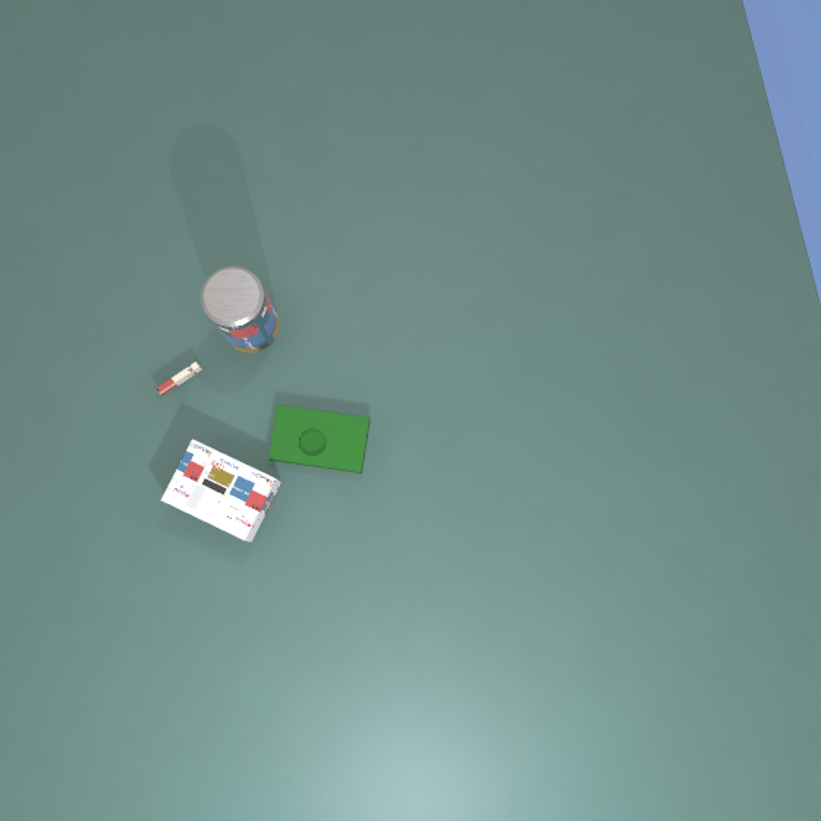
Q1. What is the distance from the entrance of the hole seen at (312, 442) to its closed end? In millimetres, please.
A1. Approx. 7 mm.

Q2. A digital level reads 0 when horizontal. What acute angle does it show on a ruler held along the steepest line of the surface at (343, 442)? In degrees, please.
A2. Approx. 0 degrees.

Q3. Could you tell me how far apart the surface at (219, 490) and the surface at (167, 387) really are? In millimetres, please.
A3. Approx. 141 mm.

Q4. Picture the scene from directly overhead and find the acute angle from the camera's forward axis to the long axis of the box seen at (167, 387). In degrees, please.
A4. Approx. 57 degrees.

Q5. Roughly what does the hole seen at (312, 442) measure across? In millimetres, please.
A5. Approx. 31 mm.

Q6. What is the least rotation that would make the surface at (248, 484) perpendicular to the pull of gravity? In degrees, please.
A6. Approx. 0 degrees.

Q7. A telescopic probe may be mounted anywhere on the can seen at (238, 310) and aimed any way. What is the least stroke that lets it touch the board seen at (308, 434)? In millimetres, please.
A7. Approx. 69 mm.

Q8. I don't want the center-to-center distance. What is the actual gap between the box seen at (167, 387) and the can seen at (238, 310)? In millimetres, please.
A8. Approx. 43 mm.

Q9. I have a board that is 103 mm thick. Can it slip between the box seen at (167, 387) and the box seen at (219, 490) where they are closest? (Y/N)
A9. N.

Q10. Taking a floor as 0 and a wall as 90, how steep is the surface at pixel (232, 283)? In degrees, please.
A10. Approx. 0 degrees.

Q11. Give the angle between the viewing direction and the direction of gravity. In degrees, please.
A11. Approx. 10 degrees.

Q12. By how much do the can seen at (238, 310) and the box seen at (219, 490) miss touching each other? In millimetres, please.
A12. Approx. 117 mm.

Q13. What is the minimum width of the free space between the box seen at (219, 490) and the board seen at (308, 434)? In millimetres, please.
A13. Approx. 17 mm.

